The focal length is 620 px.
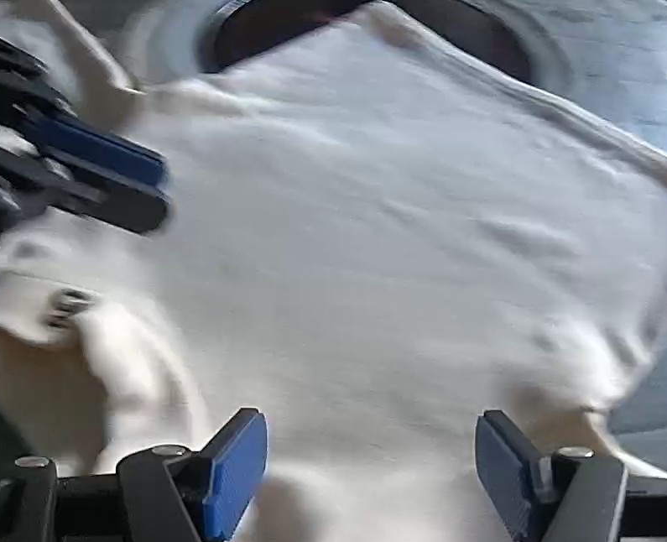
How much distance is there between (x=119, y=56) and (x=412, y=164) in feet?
0.707

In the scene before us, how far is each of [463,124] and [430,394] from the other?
181mm

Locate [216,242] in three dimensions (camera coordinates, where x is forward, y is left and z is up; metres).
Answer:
(0.264, 0.050, 0.012)

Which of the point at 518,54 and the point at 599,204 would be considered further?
the point at 518,54

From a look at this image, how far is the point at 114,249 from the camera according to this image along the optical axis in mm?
255

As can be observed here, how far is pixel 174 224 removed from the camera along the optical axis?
0.885 ft

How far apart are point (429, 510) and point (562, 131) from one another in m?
0.243

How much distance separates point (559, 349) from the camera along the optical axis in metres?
0.236

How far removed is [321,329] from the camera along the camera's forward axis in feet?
0.784

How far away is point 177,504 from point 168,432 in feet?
0.425

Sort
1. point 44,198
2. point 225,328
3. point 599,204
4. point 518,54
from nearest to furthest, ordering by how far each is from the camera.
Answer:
point 44,198
point 225,328
point 599,204
point 518,54

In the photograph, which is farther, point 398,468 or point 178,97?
point 178,97

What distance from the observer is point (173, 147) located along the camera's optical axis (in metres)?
0.307

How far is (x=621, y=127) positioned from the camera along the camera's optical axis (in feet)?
1.195

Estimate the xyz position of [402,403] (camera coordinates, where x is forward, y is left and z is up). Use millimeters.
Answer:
(218, -24, -47)

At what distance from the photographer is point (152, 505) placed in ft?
0.259

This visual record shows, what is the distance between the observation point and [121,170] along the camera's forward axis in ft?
0.711

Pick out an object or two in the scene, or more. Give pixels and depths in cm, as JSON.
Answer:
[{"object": "small dark label", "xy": [68, 308], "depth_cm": 22.5}]
